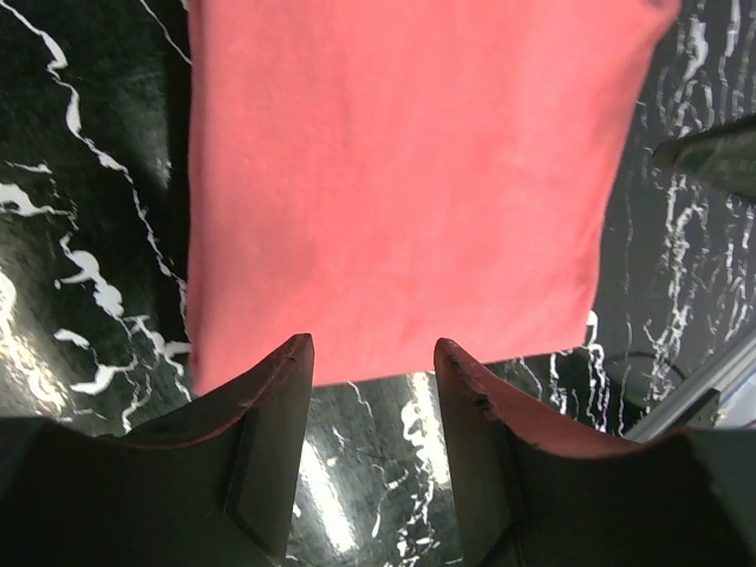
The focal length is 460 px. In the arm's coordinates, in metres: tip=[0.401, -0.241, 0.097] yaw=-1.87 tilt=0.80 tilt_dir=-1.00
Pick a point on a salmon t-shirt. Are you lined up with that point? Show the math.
Salmon t-shirt: at (403, 162)
Spot straight below the gripper: (302, 302)
Error right in the picture ≈ 0.046 m
Error up in the picture ≈ 0.056 m
Picture right, in the arm's axes = (cos(yaw), sin(yaw)) = (cos(-1.87), sin(-1.87)) = (-0.295, -0.956)
Picture up, in the arm's axes = (-sin(yaw), cos(yaw)) = (0.956, -0.295)
Move = error right * picture right + error up * picture up = 0.046 * (-0.295, -0.956) + 0.056 * (0.956, -0.295) = (0.040, -0.060) m
New position = tip + move = (0.401, -0.241) + (0.040, -0.060) = (0.441, -0.301) m
Length of the move = sqrt(0.040^2 + (-0.060)^2) = 0.072 m
Lined up (within 0.02 m)? 0.072 >= 0.02, so no
